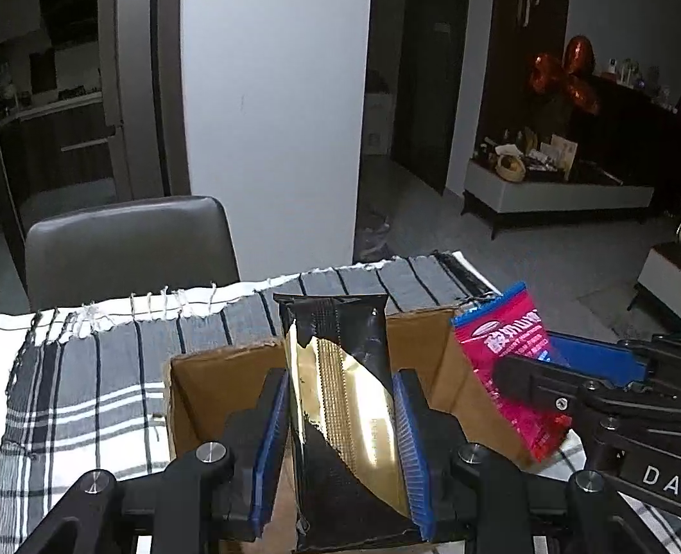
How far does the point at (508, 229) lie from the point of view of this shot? around 2.414 metres
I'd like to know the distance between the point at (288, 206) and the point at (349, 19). around 0.680 metres
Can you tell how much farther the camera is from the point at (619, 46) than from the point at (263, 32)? around 1.116 metres
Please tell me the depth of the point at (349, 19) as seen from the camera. around 1.057 metres
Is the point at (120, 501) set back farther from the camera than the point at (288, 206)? nope
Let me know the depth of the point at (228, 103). around 1.101 metres
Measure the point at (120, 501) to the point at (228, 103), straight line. around 1.228 metres
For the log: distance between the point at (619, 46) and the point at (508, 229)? around 1.879 metres
